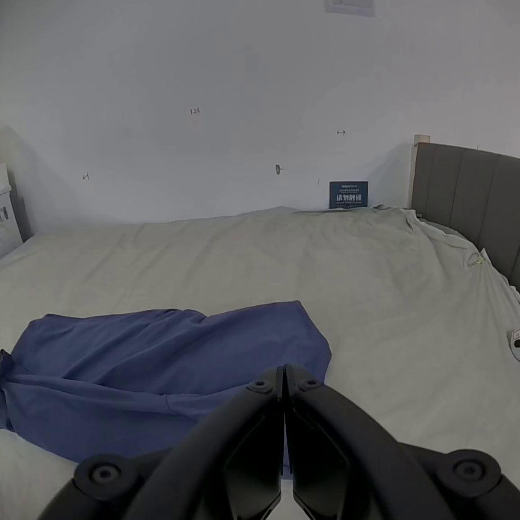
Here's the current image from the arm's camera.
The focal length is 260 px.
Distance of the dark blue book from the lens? 112.1 cm
